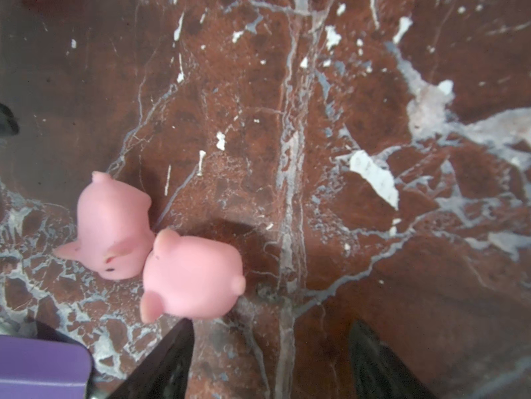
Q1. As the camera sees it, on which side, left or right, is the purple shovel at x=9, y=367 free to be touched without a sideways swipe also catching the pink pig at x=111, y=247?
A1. left

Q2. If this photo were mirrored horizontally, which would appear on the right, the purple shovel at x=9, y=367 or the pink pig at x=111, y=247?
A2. the purple shovel

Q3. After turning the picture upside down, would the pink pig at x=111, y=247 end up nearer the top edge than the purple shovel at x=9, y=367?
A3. no

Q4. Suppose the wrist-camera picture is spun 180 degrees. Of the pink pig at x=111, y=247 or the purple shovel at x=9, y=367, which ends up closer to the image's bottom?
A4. the pink pig

